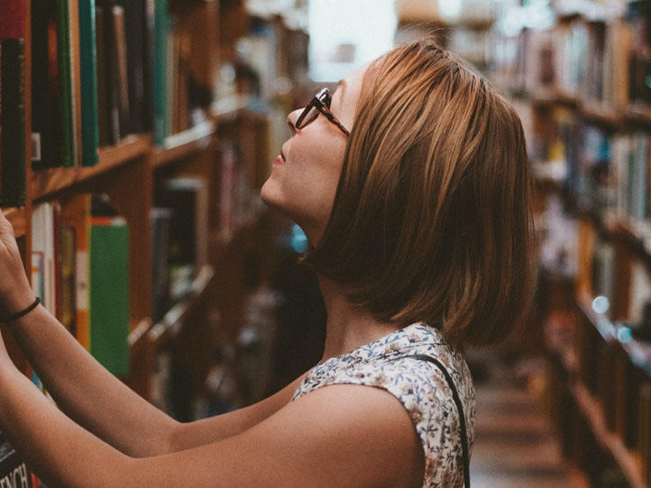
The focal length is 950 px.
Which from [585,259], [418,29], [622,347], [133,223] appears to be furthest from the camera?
[585,259]

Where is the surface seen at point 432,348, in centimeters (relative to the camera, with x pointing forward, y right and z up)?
(106, 12, -12)

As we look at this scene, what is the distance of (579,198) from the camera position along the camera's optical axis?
14.5 feet

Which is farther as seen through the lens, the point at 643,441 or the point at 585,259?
the point at 585,259

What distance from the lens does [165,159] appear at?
2279mm

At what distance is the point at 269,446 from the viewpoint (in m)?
0.92

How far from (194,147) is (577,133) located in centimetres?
237

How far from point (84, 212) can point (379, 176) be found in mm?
667

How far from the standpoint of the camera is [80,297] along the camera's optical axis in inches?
60.7

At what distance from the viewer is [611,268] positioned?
12.1 feet

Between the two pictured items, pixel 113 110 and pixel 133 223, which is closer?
pixel 113 110

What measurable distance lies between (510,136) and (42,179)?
2.06 feet

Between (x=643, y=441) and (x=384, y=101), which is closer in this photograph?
(x=384, y=101)

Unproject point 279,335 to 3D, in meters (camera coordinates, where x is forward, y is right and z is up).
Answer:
(4.53, -0.22, -0.44)

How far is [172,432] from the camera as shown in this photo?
1324mm

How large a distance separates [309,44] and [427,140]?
21.8ft

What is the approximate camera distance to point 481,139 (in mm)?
1090

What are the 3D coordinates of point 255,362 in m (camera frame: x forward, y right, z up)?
(4.35, -0.32, -0.55)

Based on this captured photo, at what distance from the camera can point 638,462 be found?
3178 millimetres

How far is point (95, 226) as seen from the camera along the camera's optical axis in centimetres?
161

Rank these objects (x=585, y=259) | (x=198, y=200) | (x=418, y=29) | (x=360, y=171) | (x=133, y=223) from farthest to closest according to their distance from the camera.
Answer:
(x=585, y=259) > (x=198, y=200) > (x=133, y=223) > (x=418, y=29) > (x=360, y=171)

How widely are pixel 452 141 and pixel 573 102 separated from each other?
13.4 ft

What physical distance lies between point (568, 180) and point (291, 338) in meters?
1.77
